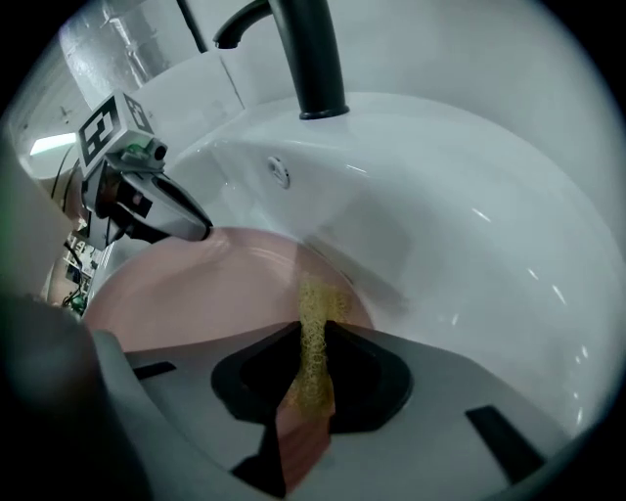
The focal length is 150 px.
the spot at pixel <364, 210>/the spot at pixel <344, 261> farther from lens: the spot at pixel <344, 261>
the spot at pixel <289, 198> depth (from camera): 13.3cm
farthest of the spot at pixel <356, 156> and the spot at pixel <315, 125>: the spot at pixel <315, 125>
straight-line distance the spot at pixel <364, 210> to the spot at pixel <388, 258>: 2.9cm
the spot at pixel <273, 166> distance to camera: 12.4cm
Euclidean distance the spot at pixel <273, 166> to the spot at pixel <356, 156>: 9.0cm
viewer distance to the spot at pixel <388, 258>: 7.6cm
